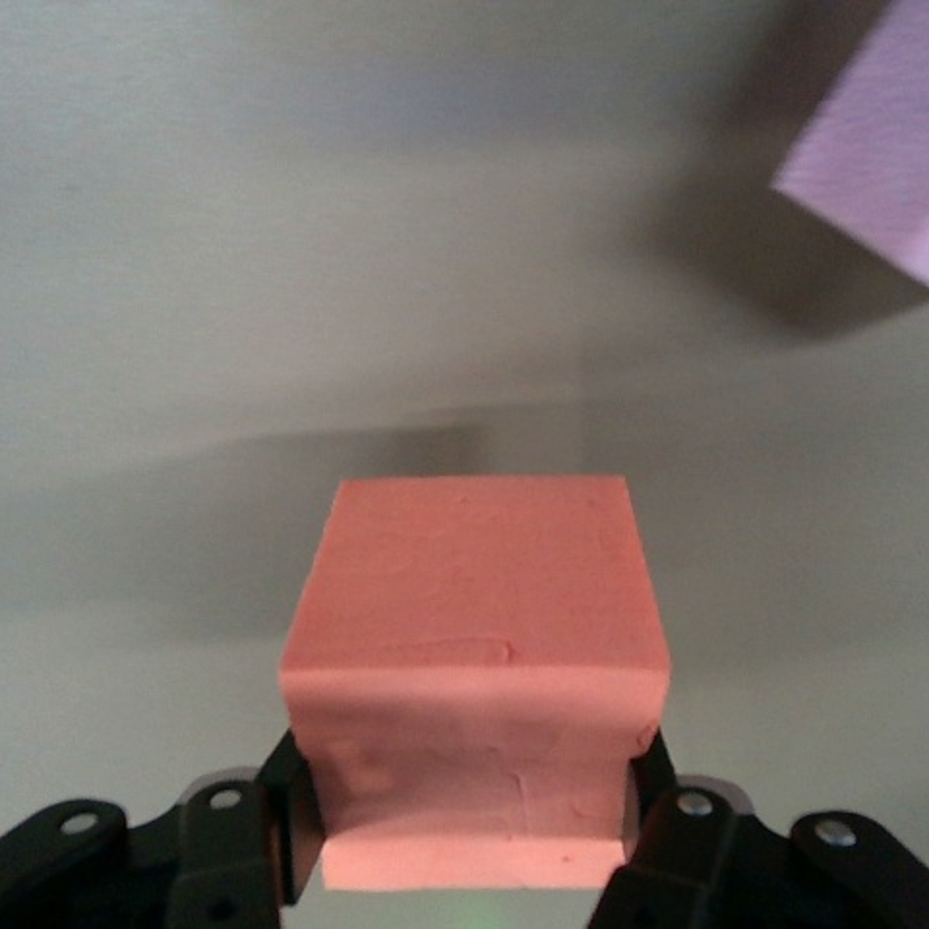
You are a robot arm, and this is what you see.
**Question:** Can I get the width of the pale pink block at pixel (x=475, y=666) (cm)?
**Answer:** 6.3

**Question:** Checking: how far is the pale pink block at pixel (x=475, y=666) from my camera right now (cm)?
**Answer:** 12.1

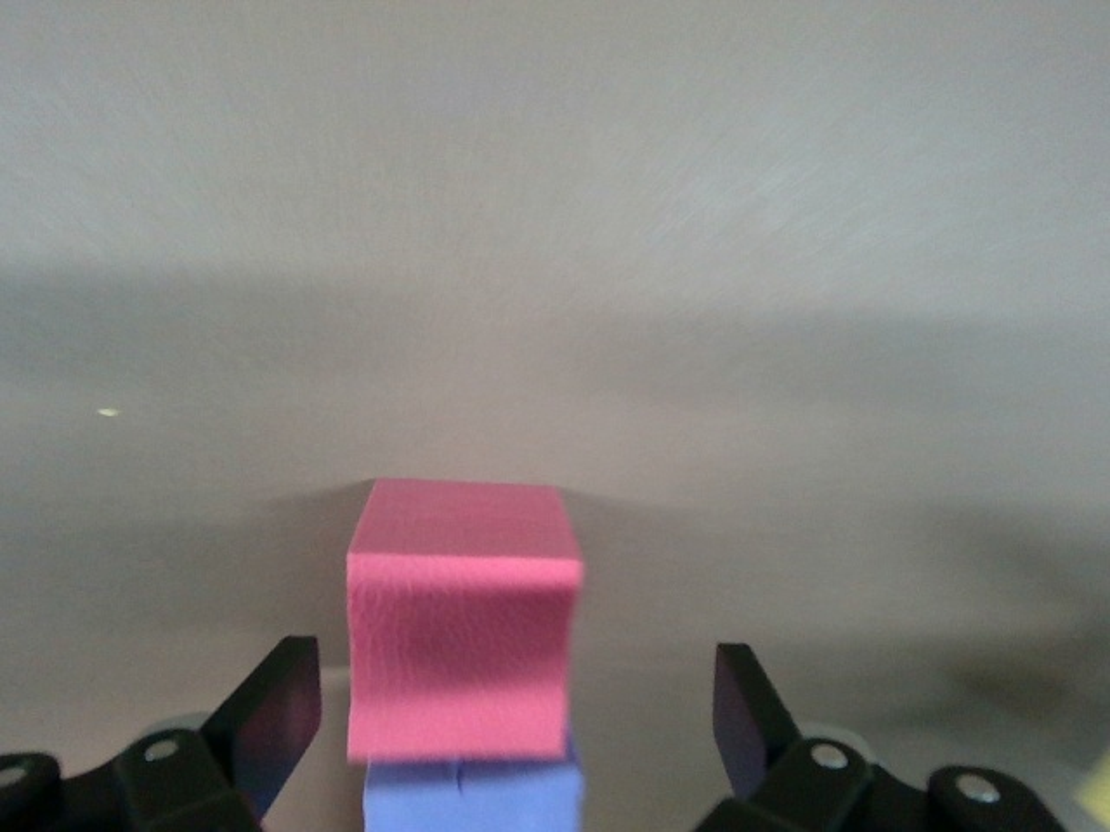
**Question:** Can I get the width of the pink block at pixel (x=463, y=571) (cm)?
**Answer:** 5.5

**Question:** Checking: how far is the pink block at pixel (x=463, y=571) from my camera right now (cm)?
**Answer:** 16.6

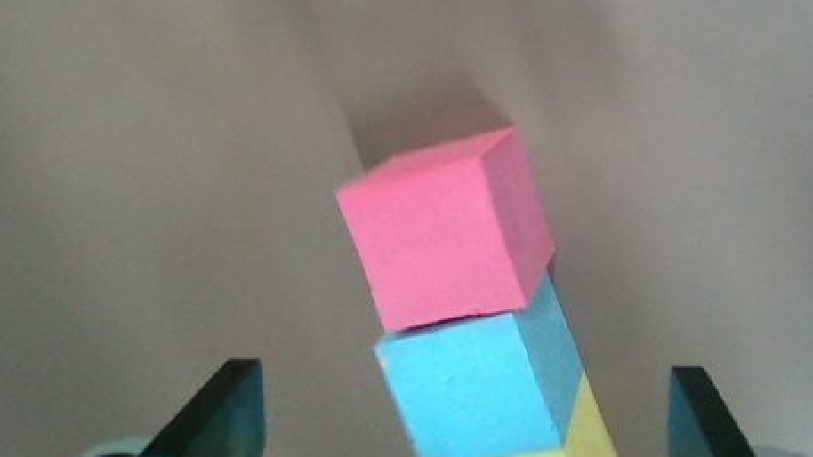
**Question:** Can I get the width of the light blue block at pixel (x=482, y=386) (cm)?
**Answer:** 8.1

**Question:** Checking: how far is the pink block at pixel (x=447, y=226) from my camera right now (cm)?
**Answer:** 25.6

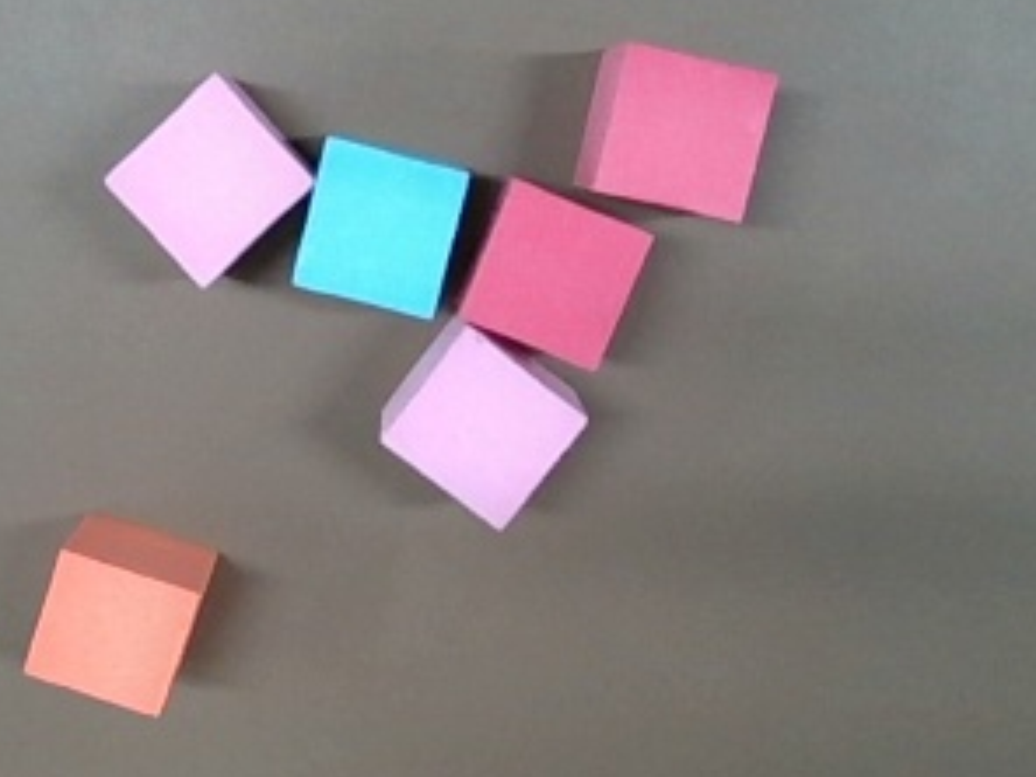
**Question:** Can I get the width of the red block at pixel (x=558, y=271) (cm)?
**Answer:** 6.2

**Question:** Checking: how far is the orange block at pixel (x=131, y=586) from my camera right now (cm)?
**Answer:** 57.3

